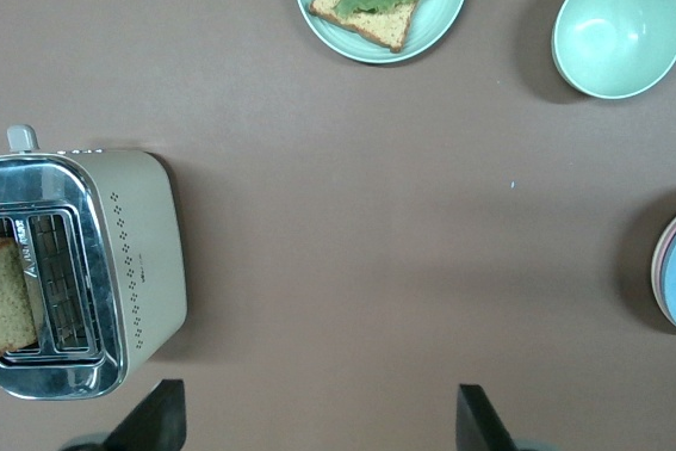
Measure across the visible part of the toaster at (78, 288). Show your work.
True size ≈ 25.4 cm
Edge pixels: (62, 151), (91, 396)
Apparent size = √((91 − 62)² + (396 − 151)²) = 247 px
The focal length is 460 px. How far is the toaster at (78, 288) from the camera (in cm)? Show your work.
Depth = focal length × true size ÷ apparent size = 460 × 25.4 ÷ 247 = 47.3 cm
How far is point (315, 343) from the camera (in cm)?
62.6
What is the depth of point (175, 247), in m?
0.581
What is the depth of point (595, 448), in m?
0.631
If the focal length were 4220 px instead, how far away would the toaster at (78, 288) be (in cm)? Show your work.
Depth = focal length × true size ÷ apparent size = 4220 × 25.4 ÷ 247 = 434.0 cm
